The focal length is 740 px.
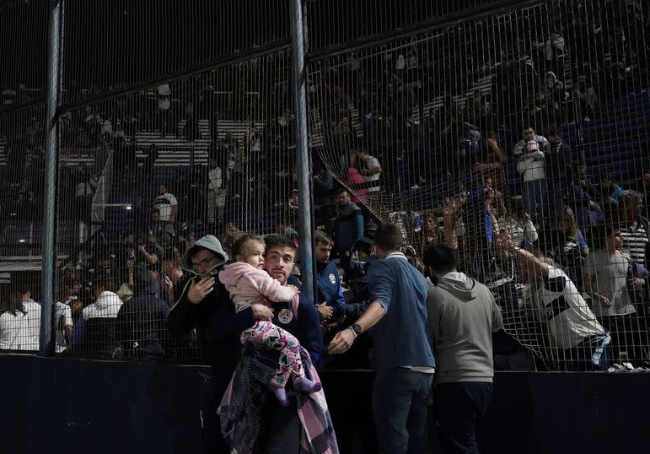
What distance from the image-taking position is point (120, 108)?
6869 millimetres

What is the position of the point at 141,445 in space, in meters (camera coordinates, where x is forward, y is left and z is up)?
(6.05, 1.49, -1.78)

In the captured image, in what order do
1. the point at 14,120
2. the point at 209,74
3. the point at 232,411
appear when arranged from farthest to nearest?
1. the point at 14,120
2. the point at 209,74
3. the point at 232,411

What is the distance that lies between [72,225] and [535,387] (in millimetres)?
4599

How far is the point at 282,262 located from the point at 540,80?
1.98 metres

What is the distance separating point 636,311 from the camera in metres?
4.31

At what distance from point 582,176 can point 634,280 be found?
2.23 ft

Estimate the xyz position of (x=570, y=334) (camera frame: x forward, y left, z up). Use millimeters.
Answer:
(4568, -1509, -661)

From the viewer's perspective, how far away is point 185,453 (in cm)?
577

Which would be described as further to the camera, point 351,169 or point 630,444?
point 351,169

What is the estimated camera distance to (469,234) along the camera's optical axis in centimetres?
492

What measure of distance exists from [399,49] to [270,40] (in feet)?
3.82

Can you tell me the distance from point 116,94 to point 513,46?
3740 millimetres

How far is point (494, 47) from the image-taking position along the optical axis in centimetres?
489

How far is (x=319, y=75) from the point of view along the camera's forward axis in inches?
221

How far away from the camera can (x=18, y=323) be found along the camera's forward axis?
7.54 metres

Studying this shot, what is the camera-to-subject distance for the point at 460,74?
16.3 feet

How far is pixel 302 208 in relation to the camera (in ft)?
17.9

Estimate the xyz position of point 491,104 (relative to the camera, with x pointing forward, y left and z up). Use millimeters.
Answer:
(4837, -1080, 798)

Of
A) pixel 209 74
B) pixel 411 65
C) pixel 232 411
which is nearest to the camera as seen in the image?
pixel 232 411

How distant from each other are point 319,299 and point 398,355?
102cm

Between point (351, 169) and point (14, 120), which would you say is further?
point (14, 120)
